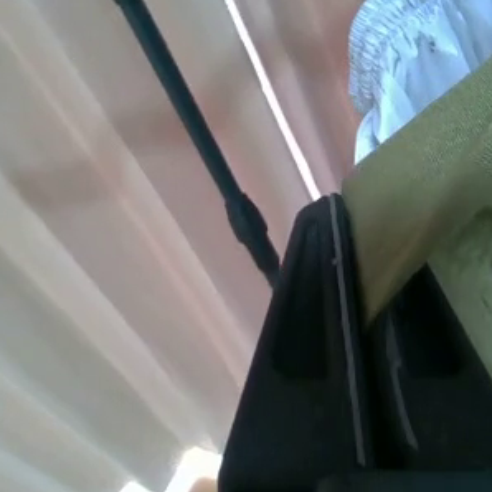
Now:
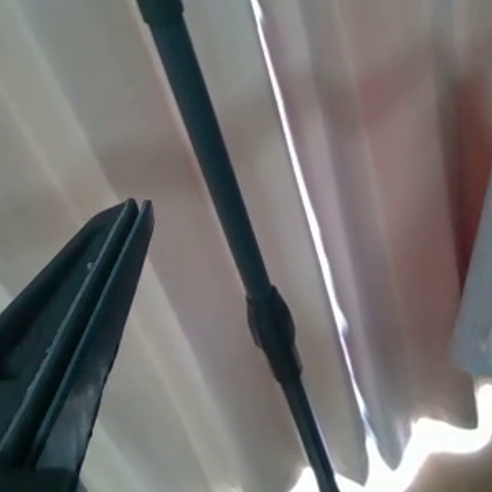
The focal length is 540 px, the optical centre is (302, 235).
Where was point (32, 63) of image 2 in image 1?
[52, 51]
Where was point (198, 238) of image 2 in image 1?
[205, 182]
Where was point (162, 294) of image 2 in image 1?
[182, 233]
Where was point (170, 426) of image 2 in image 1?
[206, 349]
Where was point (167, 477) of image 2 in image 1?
[210, 396]
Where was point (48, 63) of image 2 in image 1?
[64, 49]
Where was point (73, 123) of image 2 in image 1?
[90, 95]
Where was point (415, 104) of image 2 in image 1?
hidden
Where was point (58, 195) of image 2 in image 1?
[87, 156]
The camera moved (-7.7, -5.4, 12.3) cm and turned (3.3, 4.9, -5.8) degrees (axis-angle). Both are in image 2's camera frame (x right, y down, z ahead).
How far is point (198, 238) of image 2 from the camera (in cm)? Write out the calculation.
In image 1: (205, 182)
Lens distortion: small
With the camera's turn undone = (205, 182) rotated by (-3.3, -4.9, 5.8) degrees = (162, 201)
Parallax in y = 201 − 238 = -37 px
Pixels from centre = 201 − 235 = -34 px
Depth = (focal length × move down − pixels from centre × move ahead) / parallax = (540 × (-5.4) − (-34) × 12.3) / (-37) = (-2916 − (-418.2)) / (-37) = -2497.8 / (-37) = 67.5 cm
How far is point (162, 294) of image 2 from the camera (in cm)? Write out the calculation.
In image 1: (182, 233)
Lens distortion: small
With the camera's turn undone = (182, 233) rotated by (-3.3, -4.9, 5.8) degrees = (132, 250)
Parallax in y = 250 − 294 = -44 px
Pixels from centre = 250 − 235 = 15 px
Depth = (focal length × move down − pixels from centre × move ahead) / parallax = (540 × (-5.4) − 15 × 12.3) / (-44) = (-2916 − 184.5) / (-44) = -3100.5 / (-44) = 70.5 cm
